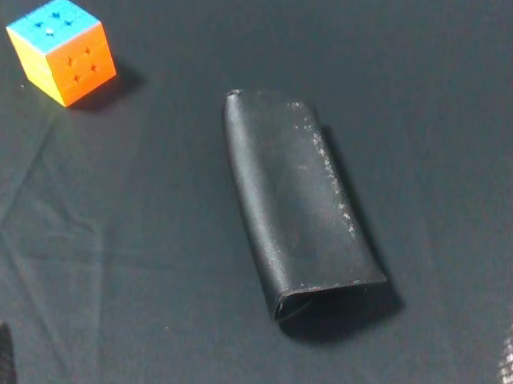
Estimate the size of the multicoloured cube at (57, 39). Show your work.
Actual size ≈ 8.0 cm
Opposite edges: (39, 7), (88, 93)
Size in the image = √((88 - 39)² + (93 - 7)²) = 99 px
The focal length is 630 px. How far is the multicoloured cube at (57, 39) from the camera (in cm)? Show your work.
Depth = focal length × actual size / size in the image = 630 × 8.0 / 99 = 50.9 cm
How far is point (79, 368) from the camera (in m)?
0.38
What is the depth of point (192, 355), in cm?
37.9
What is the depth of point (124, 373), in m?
0.38
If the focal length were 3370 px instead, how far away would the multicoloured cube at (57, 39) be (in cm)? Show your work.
Depth = focal length × actual size / size in the image = 3370 × 8.0 / 99 = 272.3 cm
